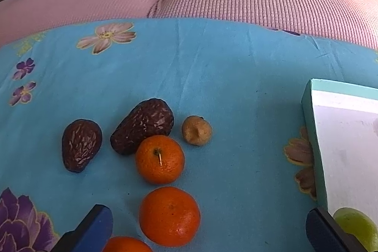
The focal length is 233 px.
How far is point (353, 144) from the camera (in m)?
0.186
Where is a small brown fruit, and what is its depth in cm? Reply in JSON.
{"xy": [196, 130], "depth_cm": 17.9}
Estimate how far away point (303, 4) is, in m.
0.358
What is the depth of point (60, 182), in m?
0.165
